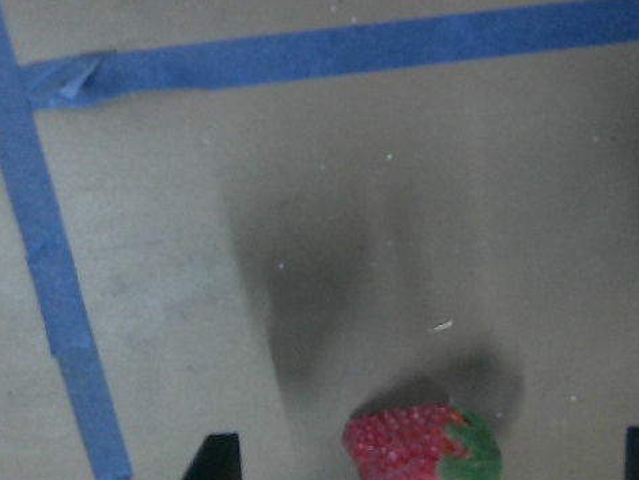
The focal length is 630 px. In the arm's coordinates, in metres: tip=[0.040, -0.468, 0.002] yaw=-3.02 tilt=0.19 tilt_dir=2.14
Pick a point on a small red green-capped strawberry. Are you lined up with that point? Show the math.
Small red green-capped strawberry: pixel (426, 458)
Spot straight below the gripper: (429, 444)
Offset right in the picture ≈ -0.003 m
Offset up in the picture ≈ 0.007 m, after correcting for the viewing angle (in raw pixels, the point is below the landing spot)
Picture right, in the arm's axes = (cos(yaw), sin(yaw)) = (cos(-3.02), sin(-3.02)) = (-0.993, -0.121)
Picture up, in the arm's axes = (-sin(yaw), cos(yaw)) = (0.121, -0.993)
Move = offset right × picture right + offset up × picture up = -0.003 × (-0.993, -0.121) + 0.007 × (0.121, -0.993) = (0.004, -0.007) m
New position = tip + move = (0.040, -0.468) + (0.004, -0.007) = (0.044, -0.475) m
Length of the move = √(0.004² + (-0.007)²) = 0.008 m
Lined up (within 0.02 m)? 0.008 < 0.02, so yes
